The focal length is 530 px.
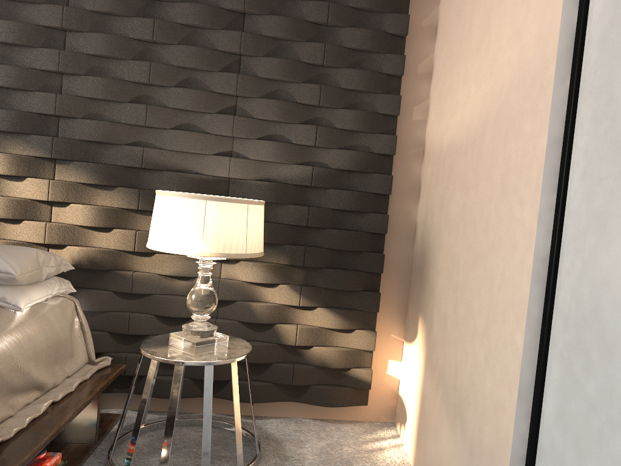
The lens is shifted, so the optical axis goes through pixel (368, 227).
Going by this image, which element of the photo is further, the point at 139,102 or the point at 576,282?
the point at 139,102

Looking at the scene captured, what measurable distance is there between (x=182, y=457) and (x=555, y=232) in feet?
5.97

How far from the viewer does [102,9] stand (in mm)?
2454

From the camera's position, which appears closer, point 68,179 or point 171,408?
point 171,408

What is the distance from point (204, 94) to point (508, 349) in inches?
73.5

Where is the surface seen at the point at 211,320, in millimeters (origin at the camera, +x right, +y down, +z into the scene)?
(-770, 450, 2601)

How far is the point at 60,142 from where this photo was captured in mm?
2465

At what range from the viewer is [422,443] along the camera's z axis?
2.22 metres

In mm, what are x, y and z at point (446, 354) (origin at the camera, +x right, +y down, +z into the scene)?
(289, 475, 2006)

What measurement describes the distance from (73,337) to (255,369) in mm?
832

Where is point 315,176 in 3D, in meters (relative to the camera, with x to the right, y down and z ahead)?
(-0.27, -0.25, 2.62)

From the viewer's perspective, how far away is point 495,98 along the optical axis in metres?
1.73

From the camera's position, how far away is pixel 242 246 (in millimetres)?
2069

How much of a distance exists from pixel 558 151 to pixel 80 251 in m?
2.19

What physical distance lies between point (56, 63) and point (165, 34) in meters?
0.50

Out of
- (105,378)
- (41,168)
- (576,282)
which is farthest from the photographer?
(41,168)

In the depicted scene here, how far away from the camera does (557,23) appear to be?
1.32 m

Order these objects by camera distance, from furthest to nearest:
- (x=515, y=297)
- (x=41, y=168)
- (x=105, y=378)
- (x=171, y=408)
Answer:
(x=41, y=168) → (x=105, y=378) → (x=171, y=408) → (x=515, y=297)

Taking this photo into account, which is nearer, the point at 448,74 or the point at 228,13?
the point at 448,74

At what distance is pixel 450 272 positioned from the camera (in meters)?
2.05

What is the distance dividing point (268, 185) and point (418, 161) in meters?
0.78

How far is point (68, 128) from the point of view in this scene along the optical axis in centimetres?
250

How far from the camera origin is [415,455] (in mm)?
2313
